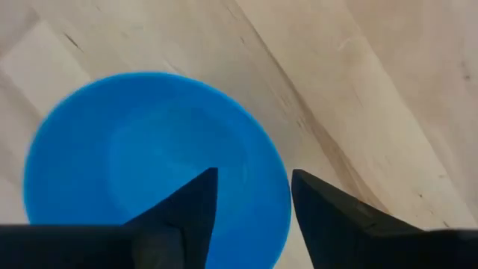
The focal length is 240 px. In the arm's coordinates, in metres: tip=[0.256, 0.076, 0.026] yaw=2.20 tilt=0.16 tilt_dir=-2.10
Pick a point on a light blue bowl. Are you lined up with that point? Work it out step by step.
Light blue bowl: at (146, 127)
Where the gripper would land: (259, 158)
Offset right in the picture ≈ -0.063 m
Offset up in the picture ≈ 0.016 m
Picture right, in the arm's axes = (cos(yaw), sin(yaw)) = (cos(2.20), sin(2.20)) = (-0.589, 0.808)
Picture up, in the arm's axes = (-sin(yaw), cos(yaw)) = (-0.808, -0.589)
Move = offset right × picture right + offset up × picture up = -0.063 × (-0.589, 0.808) + 0.016 × (-0.808, -0.589) = (0.024, -0.060) m
New position = tip + move = (0.256, 0.076) + (0.024, -0.060) = (0.280, 0.016) m
Length of the move = √(0.024² + (-0.060)²) = 0.065 m
Lined up (within 0.02 m)? 0.065 ≥ 0.02, so no
